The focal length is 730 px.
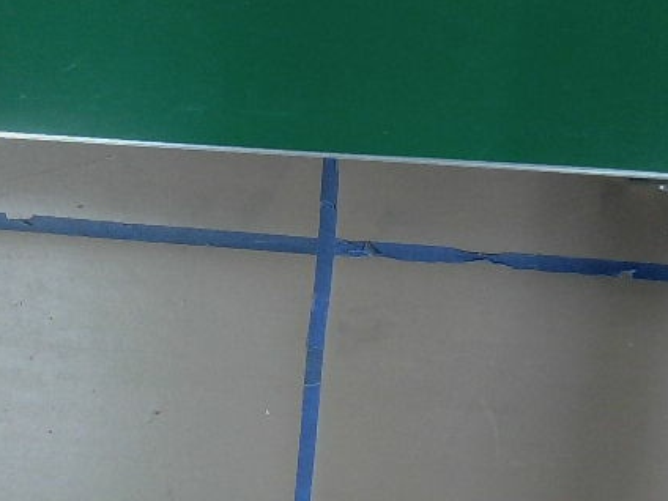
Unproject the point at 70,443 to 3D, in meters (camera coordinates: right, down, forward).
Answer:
(-0.166, 0.122, 0.444)

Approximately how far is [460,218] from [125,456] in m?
0.254

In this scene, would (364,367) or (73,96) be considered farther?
(364,367)

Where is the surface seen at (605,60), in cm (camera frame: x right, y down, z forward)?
(12.9, -9.0, 36.9)

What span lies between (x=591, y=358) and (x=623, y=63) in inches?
7.11

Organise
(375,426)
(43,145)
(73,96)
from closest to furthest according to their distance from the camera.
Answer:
(73,96), (43,145), (375,426)

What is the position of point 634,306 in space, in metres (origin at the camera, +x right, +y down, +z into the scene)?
(0.181, 0.034, 0.458)

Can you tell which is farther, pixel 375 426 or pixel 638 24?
pixel 375 426

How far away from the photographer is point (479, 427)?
1.507 feet

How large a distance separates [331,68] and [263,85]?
34mm

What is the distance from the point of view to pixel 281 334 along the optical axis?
1.465 ft

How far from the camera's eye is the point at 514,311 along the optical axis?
1.490 ft

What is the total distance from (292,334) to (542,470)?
0.589 feet

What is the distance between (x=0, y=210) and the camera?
16.88 inches

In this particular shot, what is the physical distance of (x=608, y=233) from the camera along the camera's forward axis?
1.487 feet

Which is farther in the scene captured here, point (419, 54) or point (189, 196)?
point (189, 196)

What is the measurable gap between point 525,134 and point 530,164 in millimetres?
15

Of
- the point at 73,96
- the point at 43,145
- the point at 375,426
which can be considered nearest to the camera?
the point at 73,96

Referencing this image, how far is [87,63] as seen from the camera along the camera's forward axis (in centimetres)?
35.4

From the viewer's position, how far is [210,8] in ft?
1.170

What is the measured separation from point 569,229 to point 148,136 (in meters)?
0.253

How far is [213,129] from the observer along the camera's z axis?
0.358m

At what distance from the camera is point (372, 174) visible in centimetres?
44.1
